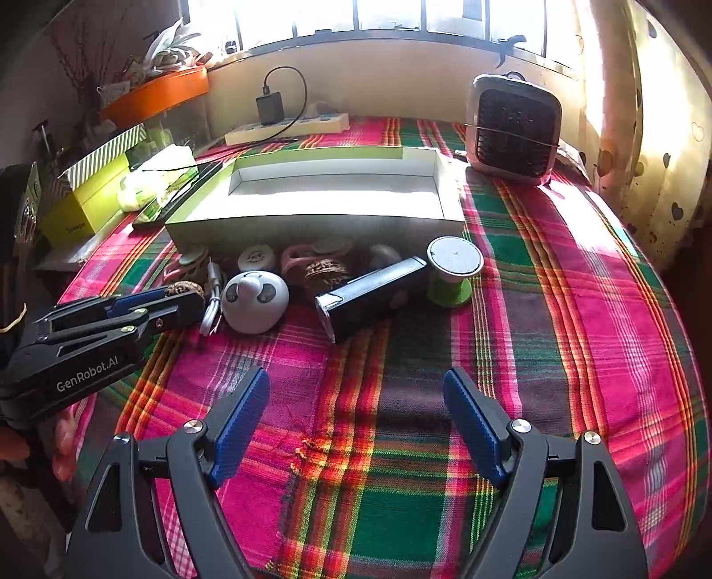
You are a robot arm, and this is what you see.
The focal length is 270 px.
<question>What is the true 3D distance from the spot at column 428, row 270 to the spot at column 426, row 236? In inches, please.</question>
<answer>I get 1.3 inches.</answer>
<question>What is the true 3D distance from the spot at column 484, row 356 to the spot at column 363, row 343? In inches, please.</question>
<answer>I get 2.8 inches.</answer>
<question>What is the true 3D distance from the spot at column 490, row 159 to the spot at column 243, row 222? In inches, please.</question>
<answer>I get 11.1 inches.</answer>
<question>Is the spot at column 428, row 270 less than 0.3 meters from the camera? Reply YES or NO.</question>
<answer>YES</answer>
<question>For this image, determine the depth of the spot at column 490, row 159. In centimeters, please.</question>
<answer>27.0 centimeters or so.</answer>
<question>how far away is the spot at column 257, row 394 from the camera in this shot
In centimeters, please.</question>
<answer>It's about 9.9 centimeters away.</answer>
